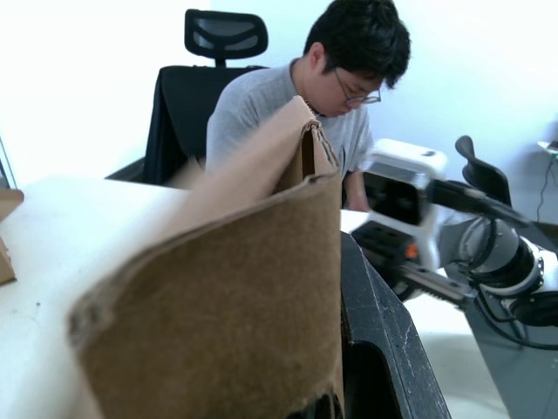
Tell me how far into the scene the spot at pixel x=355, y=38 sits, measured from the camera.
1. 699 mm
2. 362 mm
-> 1
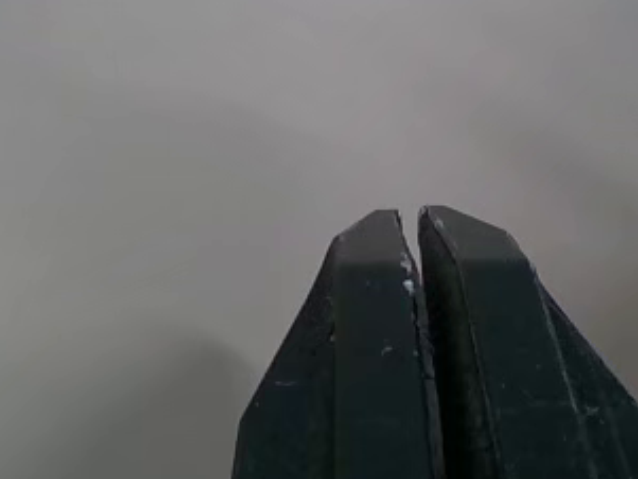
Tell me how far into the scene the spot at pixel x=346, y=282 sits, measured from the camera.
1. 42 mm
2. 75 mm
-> 2
